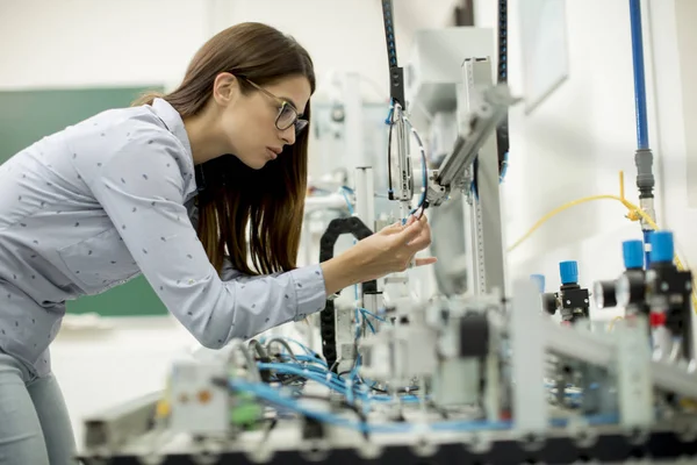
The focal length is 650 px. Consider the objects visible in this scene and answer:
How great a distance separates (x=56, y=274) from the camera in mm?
1107

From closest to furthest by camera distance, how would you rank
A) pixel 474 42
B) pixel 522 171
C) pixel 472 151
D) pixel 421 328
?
pixel 421 328 < pixel 472 151 < pixel 474 42 < pixel 522 171

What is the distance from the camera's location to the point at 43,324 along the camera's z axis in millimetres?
1113

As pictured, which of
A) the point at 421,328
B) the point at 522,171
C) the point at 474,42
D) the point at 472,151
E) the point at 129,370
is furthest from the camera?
the point at 129,370

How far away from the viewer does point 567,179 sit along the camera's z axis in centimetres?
218

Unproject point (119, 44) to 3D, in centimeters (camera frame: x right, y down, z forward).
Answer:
(-126, -103, 356)

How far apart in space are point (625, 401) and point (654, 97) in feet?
3.58

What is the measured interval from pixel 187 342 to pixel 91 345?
50 cm

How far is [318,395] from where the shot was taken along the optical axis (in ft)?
2.75

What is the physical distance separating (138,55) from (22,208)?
273 centimetres

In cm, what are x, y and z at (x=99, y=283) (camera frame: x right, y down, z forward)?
(-45, 9, 117)

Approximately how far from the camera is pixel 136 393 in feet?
10.8

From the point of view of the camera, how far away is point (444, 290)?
9.97ft

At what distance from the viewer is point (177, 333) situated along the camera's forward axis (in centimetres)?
342

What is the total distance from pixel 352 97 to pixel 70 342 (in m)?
1.99

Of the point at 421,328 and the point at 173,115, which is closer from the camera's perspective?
the point at 421,328

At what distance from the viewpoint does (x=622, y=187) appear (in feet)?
5.09

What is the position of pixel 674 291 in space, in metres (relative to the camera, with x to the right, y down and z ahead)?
(0.35, 0.06, 0.70)

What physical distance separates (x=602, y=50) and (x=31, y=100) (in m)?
2.90

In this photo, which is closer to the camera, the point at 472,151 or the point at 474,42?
the point at 472,151

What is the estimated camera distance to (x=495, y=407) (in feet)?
2.08

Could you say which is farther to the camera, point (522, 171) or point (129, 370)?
point (129, 370)

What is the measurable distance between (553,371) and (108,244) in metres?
0.73
